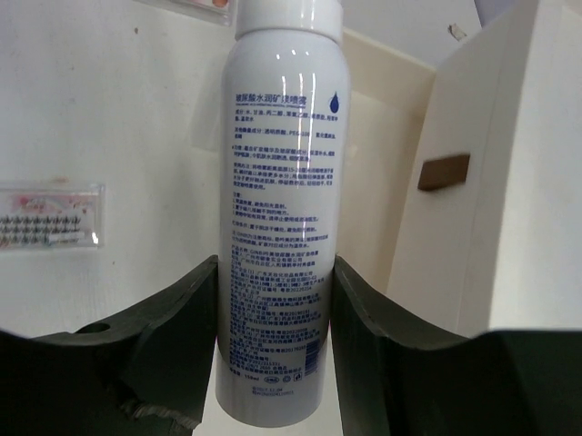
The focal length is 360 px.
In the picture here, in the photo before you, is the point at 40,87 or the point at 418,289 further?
the point at 40,87

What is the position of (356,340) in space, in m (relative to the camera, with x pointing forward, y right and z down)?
(0.082, 0.015, 0.027)

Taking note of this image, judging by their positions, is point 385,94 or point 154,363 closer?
point 154,363

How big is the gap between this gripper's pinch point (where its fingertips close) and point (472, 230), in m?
0.114

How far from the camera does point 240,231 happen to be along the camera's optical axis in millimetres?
115

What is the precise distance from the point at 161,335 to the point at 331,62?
3.51 inches

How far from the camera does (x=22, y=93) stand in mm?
348

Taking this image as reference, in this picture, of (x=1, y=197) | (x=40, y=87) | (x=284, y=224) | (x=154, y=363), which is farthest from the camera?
(x=40, y=87)

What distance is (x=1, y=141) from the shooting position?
13.26 inches

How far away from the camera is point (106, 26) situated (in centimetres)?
37.9

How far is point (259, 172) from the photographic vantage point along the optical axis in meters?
0.108

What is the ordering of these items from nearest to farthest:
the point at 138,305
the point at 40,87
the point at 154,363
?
the point at 154,363 → the point at 138,305 → the point at 40,87

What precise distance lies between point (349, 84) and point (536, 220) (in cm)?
14.4

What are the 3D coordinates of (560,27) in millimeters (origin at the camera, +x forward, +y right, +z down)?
(212, 162, -118)

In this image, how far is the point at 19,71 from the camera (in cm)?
35.0

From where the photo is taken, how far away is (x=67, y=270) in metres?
0.338

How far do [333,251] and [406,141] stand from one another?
270 millimetres

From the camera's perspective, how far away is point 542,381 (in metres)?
0.031

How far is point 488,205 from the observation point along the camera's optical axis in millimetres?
188

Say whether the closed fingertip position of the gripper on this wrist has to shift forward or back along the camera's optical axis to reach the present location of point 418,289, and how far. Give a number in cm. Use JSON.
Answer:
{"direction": "forward", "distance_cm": 7.2}

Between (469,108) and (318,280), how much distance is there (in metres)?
0.187

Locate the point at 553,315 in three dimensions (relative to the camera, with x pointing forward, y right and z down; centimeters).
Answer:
(18.6, 13.8, 4.9)

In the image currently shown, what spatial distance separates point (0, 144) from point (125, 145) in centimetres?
11.0

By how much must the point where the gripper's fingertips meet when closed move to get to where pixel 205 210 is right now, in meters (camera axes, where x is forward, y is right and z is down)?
(0.232, -0.085, -0.031)

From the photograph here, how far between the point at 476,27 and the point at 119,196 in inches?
21.65

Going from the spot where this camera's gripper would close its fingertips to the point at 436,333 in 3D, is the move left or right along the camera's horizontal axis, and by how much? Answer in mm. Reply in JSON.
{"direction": "right", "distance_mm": 35}

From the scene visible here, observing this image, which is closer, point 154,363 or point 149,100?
point 154,363
